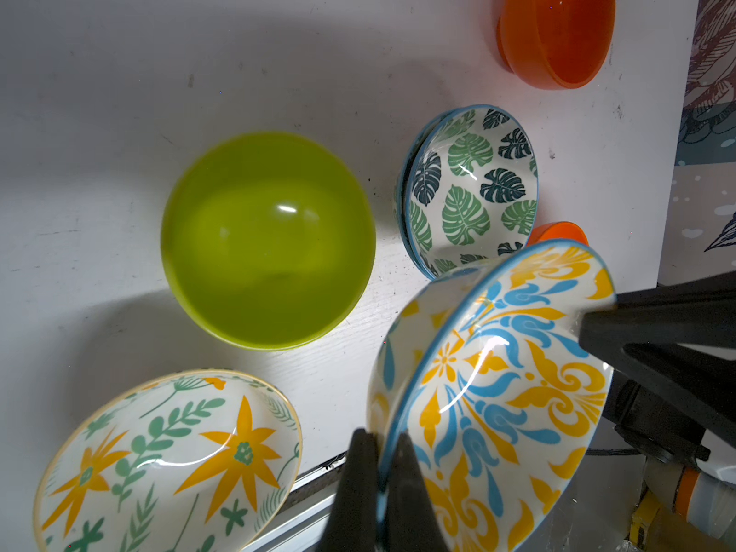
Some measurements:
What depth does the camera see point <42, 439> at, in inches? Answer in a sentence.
Point <42, 439> appears at a camera distance of 7 inches.
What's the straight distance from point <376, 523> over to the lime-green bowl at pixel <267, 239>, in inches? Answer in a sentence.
The segment joining point <376, 523> and the lime-green bowl at pixel <267, 239> has a length of 7 inches.
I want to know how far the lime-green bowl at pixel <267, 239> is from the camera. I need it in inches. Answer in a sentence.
Measured from the camera, the lime-green bowl at pixel <267, 239> is 8 inches away.
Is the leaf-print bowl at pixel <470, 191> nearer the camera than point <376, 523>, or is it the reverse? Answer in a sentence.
The nearer to the camera, of the leaf-print bowl at pixel <470, 191> and point <376, 523>, is point <376, 523>.
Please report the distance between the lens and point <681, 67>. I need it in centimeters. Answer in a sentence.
The estimated depth of point <681, 67> from the camera is 42 centimeters.
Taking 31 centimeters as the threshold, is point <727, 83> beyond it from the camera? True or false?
true
